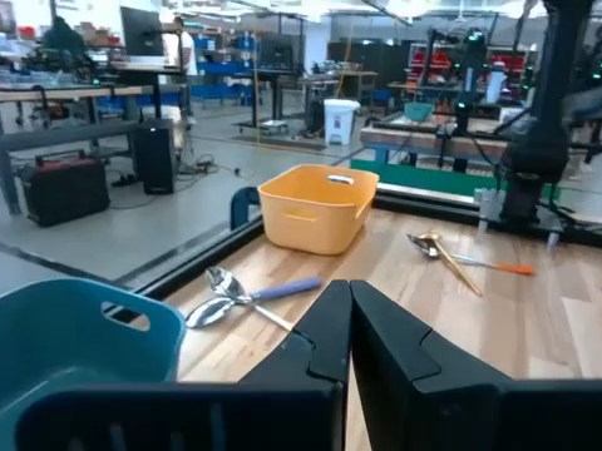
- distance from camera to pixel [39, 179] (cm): 266.0
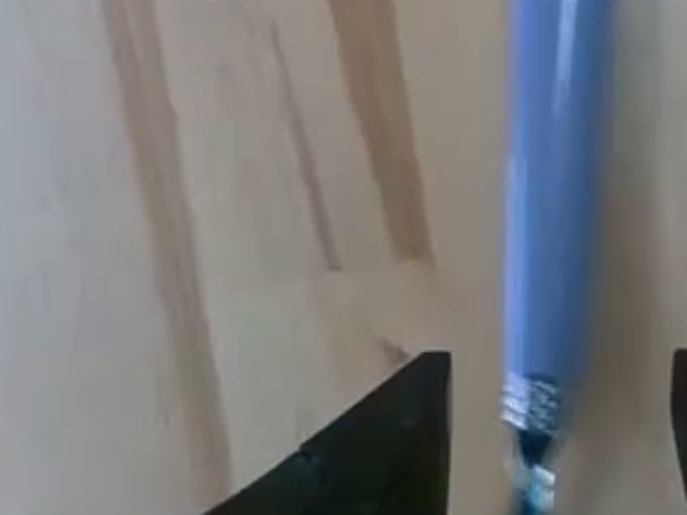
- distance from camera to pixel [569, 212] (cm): 12.2
